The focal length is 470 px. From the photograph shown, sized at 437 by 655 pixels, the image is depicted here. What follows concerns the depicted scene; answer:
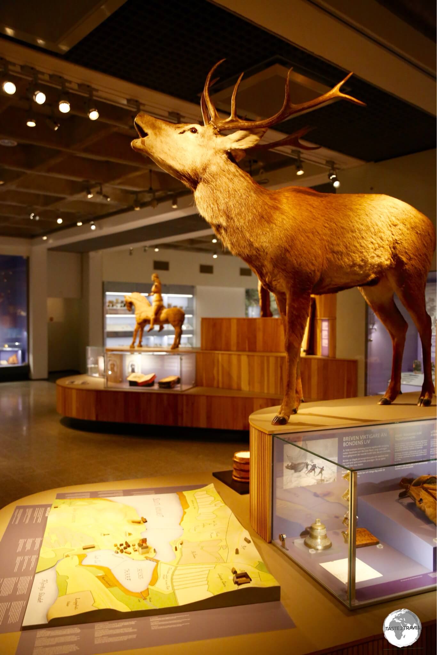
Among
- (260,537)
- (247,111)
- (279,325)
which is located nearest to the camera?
(260,537)

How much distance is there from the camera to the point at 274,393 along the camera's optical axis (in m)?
5.62

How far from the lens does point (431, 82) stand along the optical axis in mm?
3547

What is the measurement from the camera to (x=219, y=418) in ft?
18.6

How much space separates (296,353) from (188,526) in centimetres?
91

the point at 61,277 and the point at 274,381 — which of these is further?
the point at 61,277

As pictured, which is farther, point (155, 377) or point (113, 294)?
point (113, 294)

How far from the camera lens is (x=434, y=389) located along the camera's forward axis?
9.55ft

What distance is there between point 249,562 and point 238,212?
1.38 meters

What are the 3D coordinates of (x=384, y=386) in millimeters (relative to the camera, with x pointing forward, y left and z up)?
(5336, -1879, -671)

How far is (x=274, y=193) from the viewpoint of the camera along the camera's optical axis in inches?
85.1

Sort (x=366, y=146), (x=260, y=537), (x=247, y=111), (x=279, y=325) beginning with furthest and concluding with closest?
(x=279, y=325), (x=366, y=146), (x=247, y=111), (x=260, y=537)

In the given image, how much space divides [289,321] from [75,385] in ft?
16.5

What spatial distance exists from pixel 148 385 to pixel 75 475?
1.83m

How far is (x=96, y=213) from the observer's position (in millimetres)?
8648

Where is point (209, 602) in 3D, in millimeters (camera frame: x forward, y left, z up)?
(1587, 30, -922)

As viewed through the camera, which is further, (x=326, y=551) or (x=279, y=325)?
(x=279, y=325)

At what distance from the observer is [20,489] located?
4000mm

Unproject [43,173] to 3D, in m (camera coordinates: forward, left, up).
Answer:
(6.09, 2.26, 1.99)

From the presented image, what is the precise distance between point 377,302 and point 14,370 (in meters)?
10.1

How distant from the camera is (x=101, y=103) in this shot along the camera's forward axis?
4465 mm

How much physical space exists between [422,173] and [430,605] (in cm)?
435

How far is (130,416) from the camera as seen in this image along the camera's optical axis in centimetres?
603
